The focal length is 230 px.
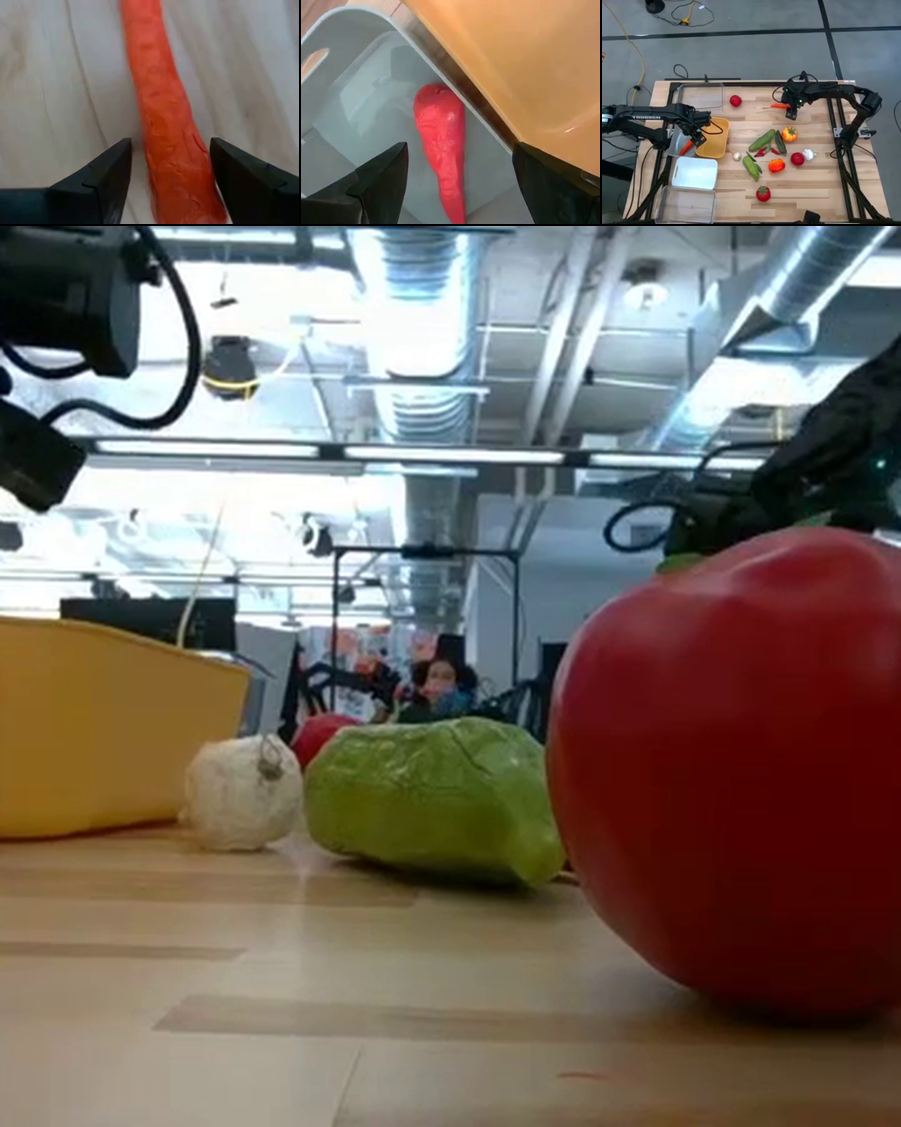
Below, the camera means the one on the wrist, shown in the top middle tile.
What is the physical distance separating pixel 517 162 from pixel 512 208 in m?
0.12

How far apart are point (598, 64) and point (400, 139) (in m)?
0.17

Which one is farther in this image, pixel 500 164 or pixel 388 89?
pixel 500 164

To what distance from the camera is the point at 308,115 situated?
0.18 m

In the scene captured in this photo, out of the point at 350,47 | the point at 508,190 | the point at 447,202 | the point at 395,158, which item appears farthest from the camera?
the point at 508,190

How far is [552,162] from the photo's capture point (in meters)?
0.08

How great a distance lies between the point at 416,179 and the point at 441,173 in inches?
1.78

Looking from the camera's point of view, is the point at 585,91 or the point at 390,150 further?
the point at 585,91

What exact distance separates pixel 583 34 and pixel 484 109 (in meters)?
0.09

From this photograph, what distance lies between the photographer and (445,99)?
156 mm

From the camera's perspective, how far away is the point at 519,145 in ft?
0.34

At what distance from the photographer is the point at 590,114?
0.629ft

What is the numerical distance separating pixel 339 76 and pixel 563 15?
17.5 centimetres

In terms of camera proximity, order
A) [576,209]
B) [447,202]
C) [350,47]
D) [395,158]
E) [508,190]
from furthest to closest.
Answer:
1. [508,190]
2. [447,202]
3. [350,47]
4. [395,158]
5. [576,209]

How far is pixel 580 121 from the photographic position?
193 millimetres

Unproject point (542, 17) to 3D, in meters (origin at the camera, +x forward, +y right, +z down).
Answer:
(0.170, 0.067, -0.069)

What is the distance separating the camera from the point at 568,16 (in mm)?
170

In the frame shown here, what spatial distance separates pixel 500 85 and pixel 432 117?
0.211ft

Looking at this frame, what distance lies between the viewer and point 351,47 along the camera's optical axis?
15.0 centimetres

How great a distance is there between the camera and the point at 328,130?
0.20m

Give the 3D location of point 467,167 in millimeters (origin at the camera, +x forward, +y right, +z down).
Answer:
(213, 15, 52)

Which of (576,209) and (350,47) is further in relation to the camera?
(350,47)

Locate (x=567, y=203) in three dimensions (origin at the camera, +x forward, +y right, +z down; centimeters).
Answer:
(6.9, 3.5, 2.7)
